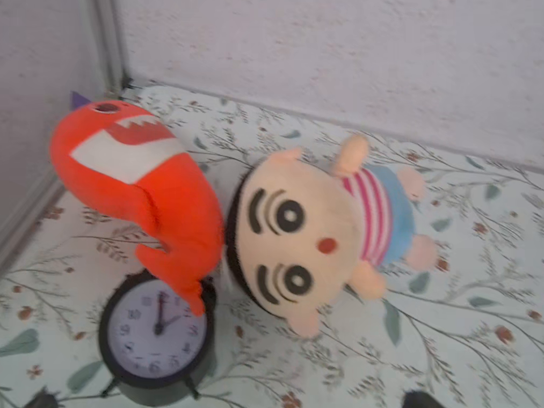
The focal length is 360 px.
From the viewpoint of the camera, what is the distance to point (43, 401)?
8.3cm

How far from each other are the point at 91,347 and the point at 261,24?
1.275 feet

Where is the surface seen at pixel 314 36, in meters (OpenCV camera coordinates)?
(0.049, -0.194, 0.454)

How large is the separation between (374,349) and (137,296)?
19.2cm

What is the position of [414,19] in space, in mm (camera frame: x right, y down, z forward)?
(157, -194, 421)

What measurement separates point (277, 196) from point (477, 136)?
1.204 ft

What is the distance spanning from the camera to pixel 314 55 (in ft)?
1.54

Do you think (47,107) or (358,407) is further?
(47,107)

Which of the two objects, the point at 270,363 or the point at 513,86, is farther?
the point at 513,86

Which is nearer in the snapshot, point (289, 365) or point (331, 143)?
point (289, 365)

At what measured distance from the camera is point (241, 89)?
0.52 meters

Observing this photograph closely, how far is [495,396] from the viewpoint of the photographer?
290mm

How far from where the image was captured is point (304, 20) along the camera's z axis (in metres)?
0.44

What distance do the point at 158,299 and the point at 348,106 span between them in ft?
1.19

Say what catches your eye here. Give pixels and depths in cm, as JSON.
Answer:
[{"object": "striped-shirt doll", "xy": [308, 227], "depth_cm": 25.0}, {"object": "orange plush", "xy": [136, 195], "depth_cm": 27.5}, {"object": "small black alarm clock", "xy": [155, 335], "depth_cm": 24.9}]

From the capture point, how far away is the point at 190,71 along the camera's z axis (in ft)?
1.72

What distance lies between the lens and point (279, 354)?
0.942ft

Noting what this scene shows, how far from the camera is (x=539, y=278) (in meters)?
0.36
